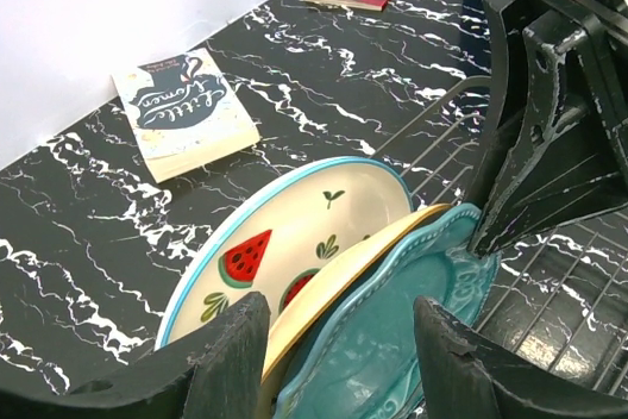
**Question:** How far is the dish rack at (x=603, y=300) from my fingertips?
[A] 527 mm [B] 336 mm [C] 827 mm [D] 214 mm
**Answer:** [B]

